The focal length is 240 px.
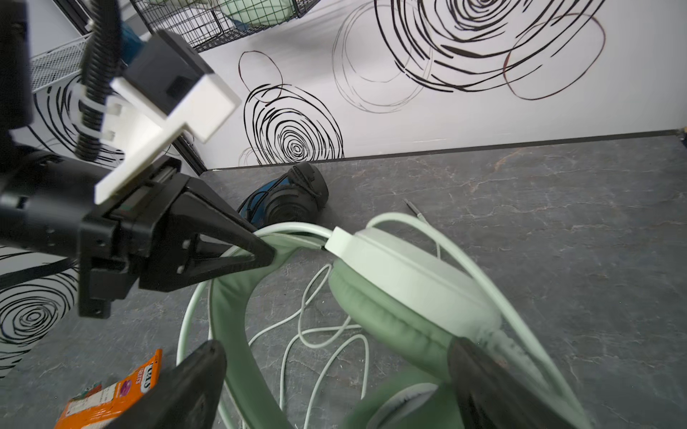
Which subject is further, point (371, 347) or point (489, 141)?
point (489, 141)

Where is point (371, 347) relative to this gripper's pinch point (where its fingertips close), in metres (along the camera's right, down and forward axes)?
(0.046, 0.109, 0.209)

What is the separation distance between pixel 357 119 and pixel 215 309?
499mm

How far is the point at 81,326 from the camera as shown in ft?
1.662

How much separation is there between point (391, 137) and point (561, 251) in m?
0.375

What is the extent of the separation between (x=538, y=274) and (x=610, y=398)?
4.64 inches

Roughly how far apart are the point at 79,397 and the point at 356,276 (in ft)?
1.532

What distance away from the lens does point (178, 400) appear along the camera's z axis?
6.7 cm

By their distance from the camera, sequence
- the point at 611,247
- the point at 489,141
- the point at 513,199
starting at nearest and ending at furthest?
the point at 611,247 → the point at 513,199 → the point at 489,141

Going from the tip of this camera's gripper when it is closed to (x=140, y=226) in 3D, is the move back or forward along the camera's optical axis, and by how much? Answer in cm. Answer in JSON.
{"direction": "forward", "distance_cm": 4.0}

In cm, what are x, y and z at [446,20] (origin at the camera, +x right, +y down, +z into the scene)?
(18.5, -30.1, 39.9)

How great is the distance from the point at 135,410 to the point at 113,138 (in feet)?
0.439

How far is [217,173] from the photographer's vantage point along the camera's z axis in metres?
0.808

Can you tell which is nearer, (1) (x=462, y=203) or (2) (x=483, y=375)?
(2) (x=483, y=375)

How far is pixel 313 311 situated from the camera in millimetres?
361

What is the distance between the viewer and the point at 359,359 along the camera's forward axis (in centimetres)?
29.9

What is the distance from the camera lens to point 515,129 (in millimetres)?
467

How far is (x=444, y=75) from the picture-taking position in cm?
45.2

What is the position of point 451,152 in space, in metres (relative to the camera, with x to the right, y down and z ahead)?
(0.244, -0.120, 0.508)

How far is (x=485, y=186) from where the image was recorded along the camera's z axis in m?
0.413

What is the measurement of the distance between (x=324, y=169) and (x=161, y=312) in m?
0.443

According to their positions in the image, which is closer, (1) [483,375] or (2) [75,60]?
(1) [483,375]

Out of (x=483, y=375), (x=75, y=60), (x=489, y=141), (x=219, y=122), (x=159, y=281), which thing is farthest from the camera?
(x=75, y=60)

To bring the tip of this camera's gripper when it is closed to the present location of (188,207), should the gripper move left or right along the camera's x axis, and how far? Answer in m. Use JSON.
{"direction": "left", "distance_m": 0.100}

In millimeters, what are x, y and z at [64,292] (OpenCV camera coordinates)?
(-684, 188, 604)

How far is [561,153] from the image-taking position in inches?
16.06

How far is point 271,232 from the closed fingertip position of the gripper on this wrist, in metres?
0.119
